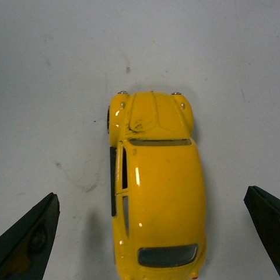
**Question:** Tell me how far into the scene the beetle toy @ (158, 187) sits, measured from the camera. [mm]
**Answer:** 94

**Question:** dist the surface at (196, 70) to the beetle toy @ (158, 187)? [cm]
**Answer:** 10.7

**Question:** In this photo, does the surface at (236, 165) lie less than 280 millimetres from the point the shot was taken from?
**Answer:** yes

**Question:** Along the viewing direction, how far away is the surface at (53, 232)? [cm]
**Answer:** 9.1

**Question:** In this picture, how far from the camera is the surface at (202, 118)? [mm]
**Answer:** 159

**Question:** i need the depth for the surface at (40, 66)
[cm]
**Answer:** 15.0

